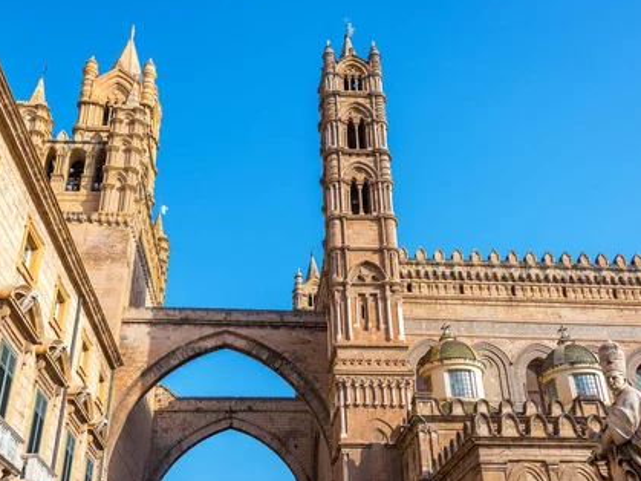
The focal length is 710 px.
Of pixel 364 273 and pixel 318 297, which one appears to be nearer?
pixel 364 273

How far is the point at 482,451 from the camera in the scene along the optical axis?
572 inches

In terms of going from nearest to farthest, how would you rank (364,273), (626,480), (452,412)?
(626,480) < (452,412) < (364,273)

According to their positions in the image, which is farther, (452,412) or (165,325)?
(165,325)

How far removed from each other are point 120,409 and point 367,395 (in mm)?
8492

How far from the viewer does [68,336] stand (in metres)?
17.0

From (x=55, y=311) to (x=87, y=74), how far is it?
21586 millimetres

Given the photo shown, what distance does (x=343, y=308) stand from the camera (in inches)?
969

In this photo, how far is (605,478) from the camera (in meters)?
7.67

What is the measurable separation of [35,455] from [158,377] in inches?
474

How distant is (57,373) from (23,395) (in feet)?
6.35

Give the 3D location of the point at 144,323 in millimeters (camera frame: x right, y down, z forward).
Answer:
(-6504, 3080, 25947)

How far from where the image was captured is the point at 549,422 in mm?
16824

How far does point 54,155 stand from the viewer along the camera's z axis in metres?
30.3

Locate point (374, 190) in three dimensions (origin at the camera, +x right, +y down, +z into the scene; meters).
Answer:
(2.07, -1.92, 27.89)

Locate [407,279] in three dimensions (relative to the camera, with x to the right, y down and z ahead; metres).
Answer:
(3.37, 1.52, 27.80)

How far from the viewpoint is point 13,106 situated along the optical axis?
40.9 ft

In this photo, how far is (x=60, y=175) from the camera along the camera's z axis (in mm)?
29469

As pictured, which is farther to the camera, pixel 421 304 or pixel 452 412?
pixel 421 304

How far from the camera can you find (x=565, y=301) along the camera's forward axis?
92.7ft

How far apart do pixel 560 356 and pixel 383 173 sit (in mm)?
9795

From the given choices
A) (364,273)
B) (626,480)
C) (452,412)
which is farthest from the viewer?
(364,273)

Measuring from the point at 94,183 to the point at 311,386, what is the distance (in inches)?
496
